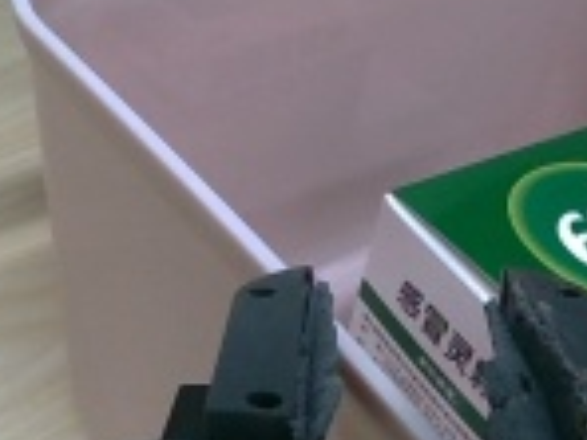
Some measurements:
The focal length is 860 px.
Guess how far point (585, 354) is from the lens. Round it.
Point (585, 354) is at a depth of 8 cm.

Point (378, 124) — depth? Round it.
From where the picture was taken, point (378, 124) is about 26 cm away.

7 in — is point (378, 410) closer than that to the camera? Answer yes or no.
Yes.

